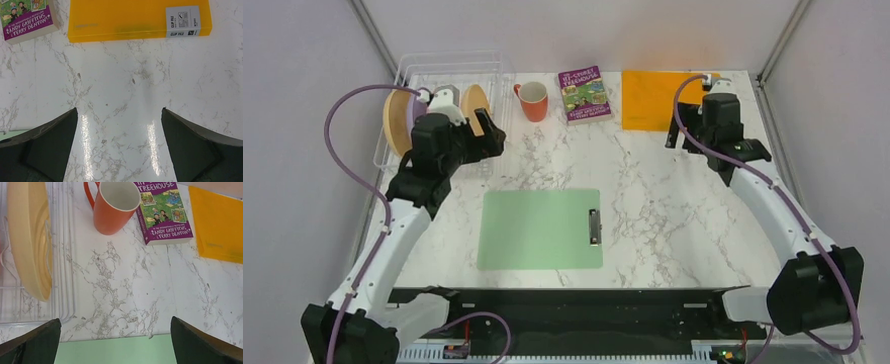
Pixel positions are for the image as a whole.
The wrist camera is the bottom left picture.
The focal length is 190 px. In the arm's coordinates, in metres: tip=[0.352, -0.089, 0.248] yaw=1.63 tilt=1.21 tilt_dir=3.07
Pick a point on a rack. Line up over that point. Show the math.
Rack: at (62, 253)
Spot straight below the gripper: (78, 343)
Error right in the picture: about -0.042 m
Error up in the picture: about 0.181 m
Picture right, in the arm's axes = (cos(yaw), sin(yaw)) = (cos(1.63), sin(1.63)) = (-0.059, 0.998)
Picture up, in the arm's axes = (-sin(yaw), cos(yaw)) = (-0.998, -0.059)
Move = error right * picture right + error up * picture up = -0.042 * (-0.059, 0.998) + 0.181 * (-0.998, -0.059) = (-0.178, -0.053) m
New position = tip + move = (0.352, -0.089) + (-0.178, -0.053) = (0.174, -0.142) m
Distance to move = sqrt((-0.178)^2 + (-0.053)^2) = 0.186 m
Lined up to begin with (within 0.02 m)? 0.186 >= 0.02, so no
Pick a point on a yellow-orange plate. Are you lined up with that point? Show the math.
Yellow-orange plate: at (31, 234)
Spot straight below the gripper: (78, 343)
Error right in the picture: about -0.076 m
Error up in the picture: about 0.095 m
Picture right, in the arm's axes = (cos(yaw), sin(yaw)) = (cos(1.63), sin(1.63)) = (-0.059, 0.998)
Picture up, in the arm's axes = (-sin(yaw), cos(yaw)) = (-0.998, -0.059)
Move = error right * picture right + error up * picture up = -0.076 * (-0.059, 0.998) + 0.095 * (-0.998, -0.059) = (-0.090, -0.081) m
New position = tip + move = (0.352, -0.089) + (-0.090, -0.081) = (0.262, -0.170) m
Distance to move = sqrt((-0.090)^2 + (-0.081)^2) = 0.121 m
Lined up (within 0.02 m)? 0.121 >= 0.02, so no
